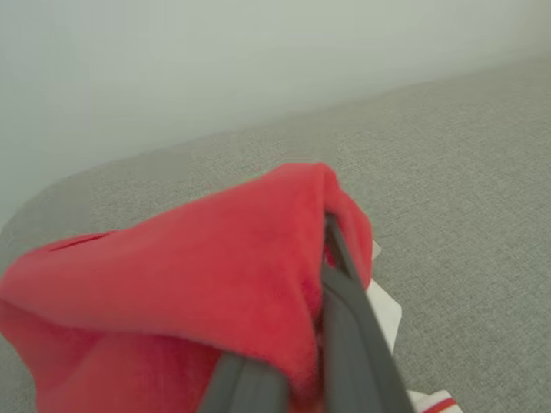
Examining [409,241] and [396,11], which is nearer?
[409,241]

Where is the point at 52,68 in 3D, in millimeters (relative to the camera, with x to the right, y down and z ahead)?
(-305, -189, 525)

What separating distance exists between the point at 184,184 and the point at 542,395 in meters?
0.28

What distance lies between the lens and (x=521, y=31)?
0.91m

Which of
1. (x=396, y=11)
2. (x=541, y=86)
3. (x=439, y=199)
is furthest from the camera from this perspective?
(x=396, y=11)

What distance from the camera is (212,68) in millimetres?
627

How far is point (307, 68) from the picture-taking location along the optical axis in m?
0.71

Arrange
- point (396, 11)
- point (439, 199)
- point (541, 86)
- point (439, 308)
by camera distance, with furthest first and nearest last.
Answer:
point (396, 11), point (541, 86), point (439, 199), point (439, 308)

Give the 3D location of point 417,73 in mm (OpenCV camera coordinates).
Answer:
(318, -298, 839)

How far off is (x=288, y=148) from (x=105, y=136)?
1.294 feet

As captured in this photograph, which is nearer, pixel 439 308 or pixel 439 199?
pixel 439 308

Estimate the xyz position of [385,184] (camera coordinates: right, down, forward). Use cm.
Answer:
(9.2, -1.8, 31.5)

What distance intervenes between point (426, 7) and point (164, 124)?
0.55 meters

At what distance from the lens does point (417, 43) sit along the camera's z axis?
30.94 inches

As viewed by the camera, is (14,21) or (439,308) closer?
(439,308)

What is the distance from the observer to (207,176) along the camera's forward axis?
327mm

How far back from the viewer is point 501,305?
0.753 feet

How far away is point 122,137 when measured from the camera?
0.63 meters

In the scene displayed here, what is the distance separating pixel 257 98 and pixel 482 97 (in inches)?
15.49

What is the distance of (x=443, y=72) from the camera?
34.44 inches

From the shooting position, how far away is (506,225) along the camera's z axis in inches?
10.92

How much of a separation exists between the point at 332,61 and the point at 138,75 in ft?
1.16

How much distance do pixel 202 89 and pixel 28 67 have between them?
24.6 cm
